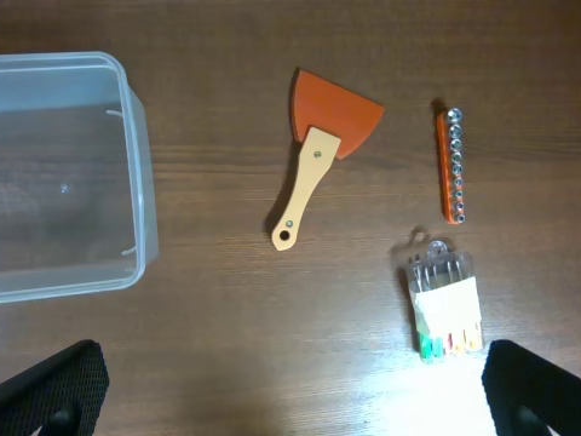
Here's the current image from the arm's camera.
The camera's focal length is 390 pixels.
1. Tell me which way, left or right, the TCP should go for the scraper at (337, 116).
Looks like right.
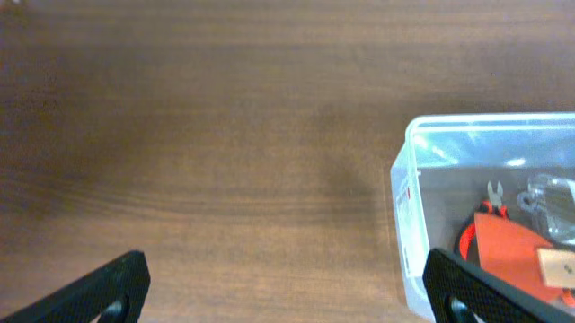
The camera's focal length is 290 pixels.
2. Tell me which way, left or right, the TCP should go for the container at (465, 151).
Looks like right.
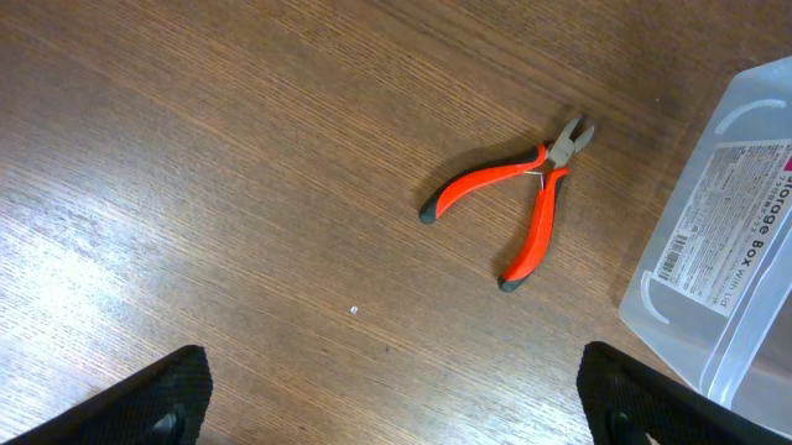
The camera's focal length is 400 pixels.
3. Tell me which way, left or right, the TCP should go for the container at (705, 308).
Looks like right.
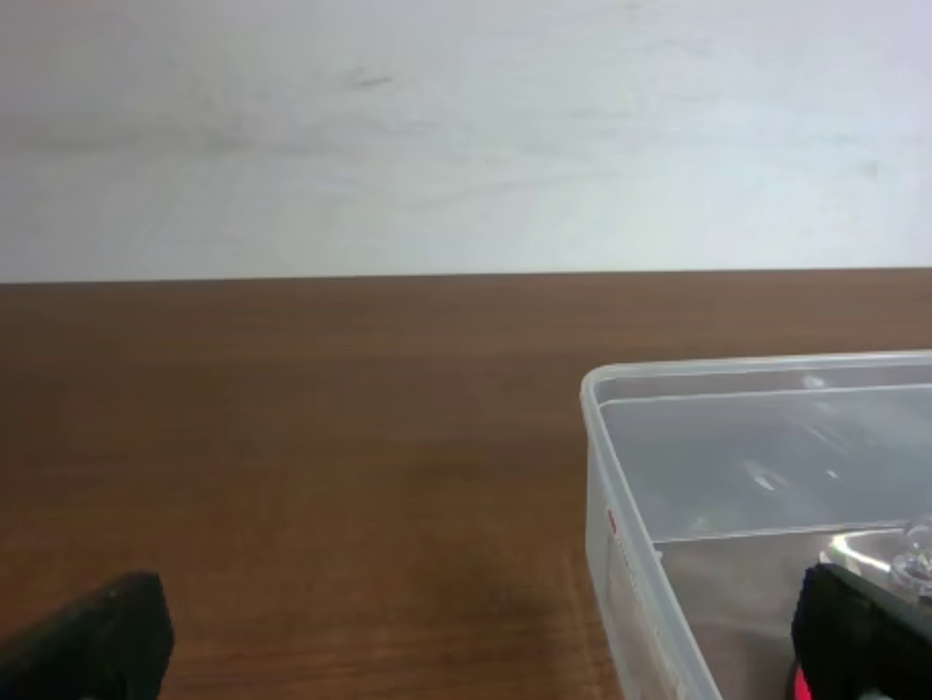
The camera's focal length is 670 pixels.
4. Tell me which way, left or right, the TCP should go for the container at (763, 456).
Looks like right.
